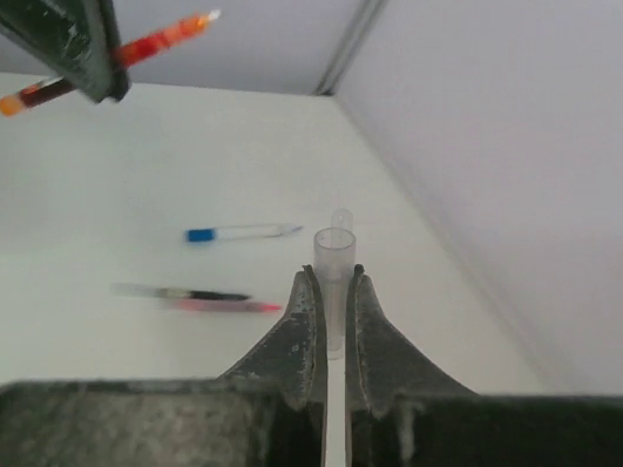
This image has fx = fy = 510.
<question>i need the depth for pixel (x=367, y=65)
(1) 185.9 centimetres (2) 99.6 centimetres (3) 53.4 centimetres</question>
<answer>2</answer>
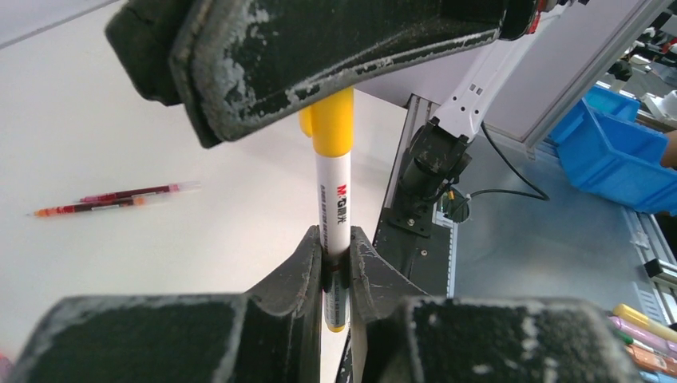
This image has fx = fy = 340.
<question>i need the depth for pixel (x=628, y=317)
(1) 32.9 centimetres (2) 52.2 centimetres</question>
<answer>2</answer>
